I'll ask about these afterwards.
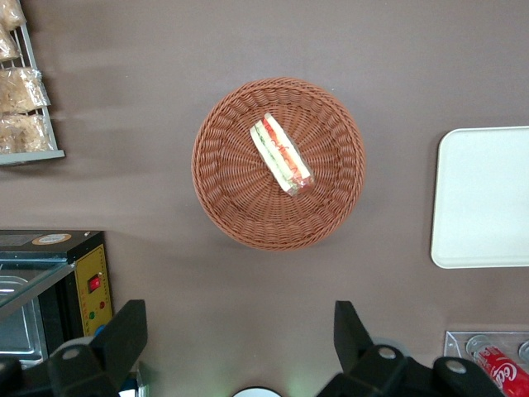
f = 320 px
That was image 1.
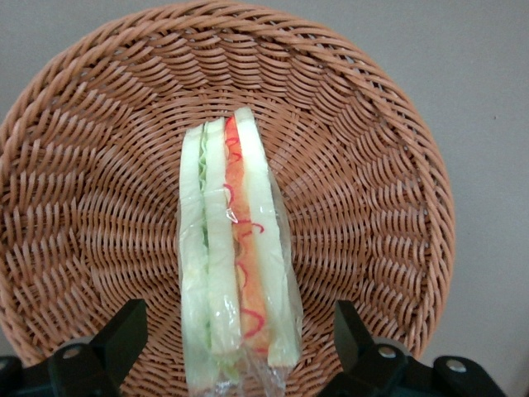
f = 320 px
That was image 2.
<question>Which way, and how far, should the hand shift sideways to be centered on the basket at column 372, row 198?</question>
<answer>Right: 88mm</answer>
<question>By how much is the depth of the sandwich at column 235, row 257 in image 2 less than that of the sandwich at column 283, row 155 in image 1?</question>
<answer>348mm</answer>
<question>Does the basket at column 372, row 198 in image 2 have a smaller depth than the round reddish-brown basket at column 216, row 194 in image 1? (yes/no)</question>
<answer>Yes</answer>
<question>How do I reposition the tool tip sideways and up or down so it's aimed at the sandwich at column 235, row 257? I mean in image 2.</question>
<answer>Left: 2mm, then up: 31mm</answer>
